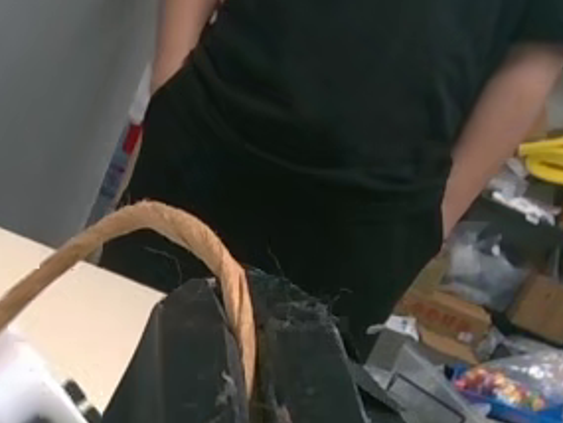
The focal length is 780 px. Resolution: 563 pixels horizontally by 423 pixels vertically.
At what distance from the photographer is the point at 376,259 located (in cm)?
91.8

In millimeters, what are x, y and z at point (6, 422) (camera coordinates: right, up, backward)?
(-46, -35, -124)

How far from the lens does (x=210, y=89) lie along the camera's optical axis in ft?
2.91

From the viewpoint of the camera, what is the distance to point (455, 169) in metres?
0.93

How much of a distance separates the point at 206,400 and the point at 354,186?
82.4cm

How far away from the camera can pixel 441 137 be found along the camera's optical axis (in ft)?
2.97

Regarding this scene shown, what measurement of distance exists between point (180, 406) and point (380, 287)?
878 mm

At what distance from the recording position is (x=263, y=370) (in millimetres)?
73

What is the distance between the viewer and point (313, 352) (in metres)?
0.07

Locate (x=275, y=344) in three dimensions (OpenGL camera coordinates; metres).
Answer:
(-0.001, -0.013, -0.075)

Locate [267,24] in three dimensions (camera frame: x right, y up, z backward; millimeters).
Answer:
(-18, 206, -880)

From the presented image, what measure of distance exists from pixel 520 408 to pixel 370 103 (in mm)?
1395

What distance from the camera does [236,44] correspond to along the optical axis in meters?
0.89

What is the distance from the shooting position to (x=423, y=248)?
942 millimetres

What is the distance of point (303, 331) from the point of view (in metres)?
0.08
